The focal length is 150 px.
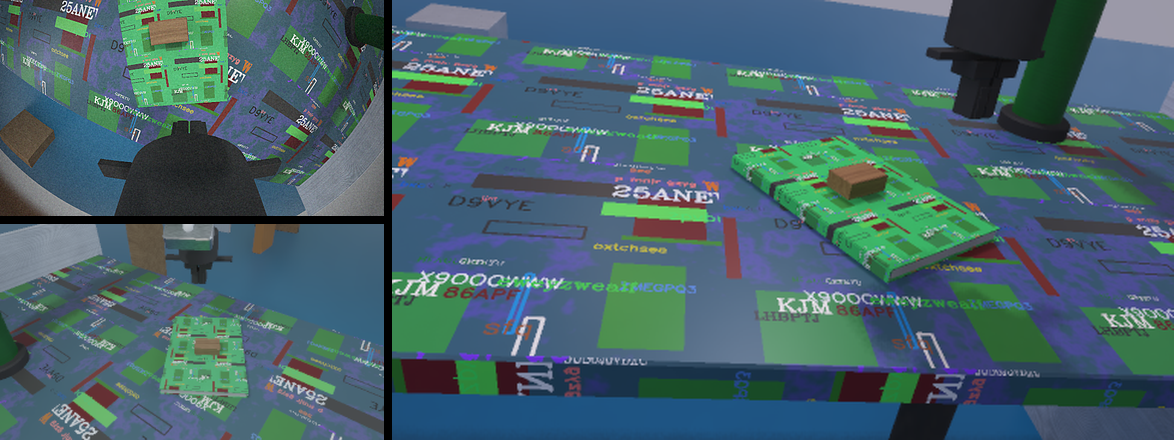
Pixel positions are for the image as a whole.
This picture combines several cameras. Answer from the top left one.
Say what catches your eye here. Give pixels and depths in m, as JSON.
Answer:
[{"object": "book", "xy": [178, 61], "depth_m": 0.198}, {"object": "block", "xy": [168, 31], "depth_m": 0.162}]

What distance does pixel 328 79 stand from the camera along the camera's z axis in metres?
0.21

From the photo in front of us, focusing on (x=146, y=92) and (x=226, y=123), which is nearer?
(x=146, y=92)

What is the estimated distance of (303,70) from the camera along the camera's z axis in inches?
8.28

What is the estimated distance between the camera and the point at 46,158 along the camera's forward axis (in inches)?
56.74

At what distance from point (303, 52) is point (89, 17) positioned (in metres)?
0.35

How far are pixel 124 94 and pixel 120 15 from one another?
126 millimetres

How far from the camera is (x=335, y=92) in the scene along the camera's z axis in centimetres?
22.8

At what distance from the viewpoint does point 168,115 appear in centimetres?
25.5

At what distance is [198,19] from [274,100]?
18.4 centimetres

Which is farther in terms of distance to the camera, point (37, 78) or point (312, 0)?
point (37, 78)

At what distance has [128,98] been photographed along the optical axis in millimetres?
239

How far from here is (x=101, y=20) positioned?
17.2 centimetres

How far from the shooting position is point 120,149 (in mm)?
1219

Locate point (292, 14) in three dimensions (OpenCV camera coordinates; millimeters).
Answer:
(155, -145, 165)

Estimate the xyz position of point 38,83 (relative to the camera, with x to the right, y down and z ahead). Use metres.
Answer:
(-0.351, -0.057, 0.214)

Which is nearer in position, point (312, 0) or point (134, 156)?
point (312, 0)

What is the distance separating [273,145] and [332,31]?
0.27m
